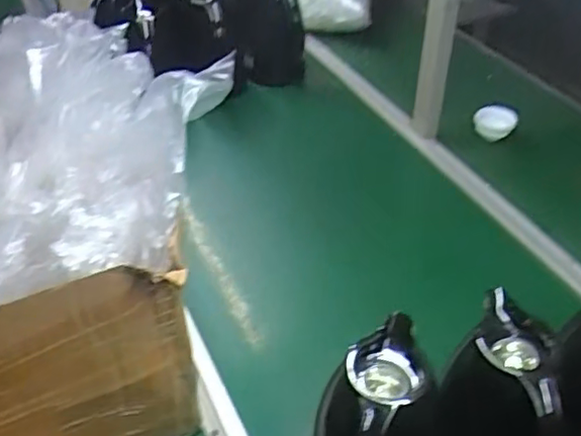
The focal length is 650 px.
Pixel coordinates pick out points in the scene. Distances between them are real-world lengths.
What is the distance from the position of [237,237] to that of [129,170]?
0.678 meters

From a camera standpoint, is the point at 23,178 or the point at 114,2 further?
the point at 114,2

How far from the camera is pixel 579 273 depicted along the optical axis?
3.084ft

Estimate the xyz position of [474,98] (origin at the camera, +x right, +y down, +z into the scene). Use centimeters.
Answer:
(32.8, -21.3, 116.3)

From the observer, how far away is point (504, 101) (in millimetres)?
1129

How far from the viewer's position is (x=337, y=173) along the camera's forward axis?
1.273 m

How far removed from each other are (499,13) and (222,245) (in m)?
1.136

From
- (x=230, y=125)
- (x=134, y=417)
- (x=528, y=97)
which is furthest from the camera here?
(x=230, y=125)

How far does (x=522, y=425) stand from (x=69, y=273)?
44.7 cm

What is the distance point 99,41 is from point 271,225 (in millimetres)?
628

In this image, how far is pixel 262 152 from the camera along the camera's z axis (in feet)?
4.104

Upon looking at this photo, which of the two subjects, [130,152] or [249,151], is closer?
[130,152]

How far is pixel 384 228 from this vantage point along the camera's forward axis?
1.243m

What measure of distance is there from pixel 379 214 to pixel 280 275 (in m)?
0.228

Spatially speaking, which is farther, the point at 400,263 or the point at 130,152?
the point at 400,263

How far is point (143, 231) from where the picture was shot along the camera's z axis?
56.9 cm

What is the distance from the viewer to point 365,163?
1248mm

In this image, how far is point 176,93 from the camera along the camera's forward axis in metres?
0.570

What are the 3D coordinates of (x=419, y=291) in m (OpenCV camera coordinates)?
(0.227, 0.129, 1.141)

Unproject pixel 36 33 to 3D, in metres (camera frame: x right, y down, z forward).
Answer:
(-0.219, -0.158, 0.559)

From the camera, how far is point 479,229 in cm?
106.7

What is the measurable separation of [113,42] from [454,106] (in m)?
0.668

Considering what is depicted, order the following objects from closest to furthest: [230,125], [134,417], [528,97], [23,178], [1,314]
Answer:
[1,314] < [23,178] < [134,417] < [528,97] < [230,125]
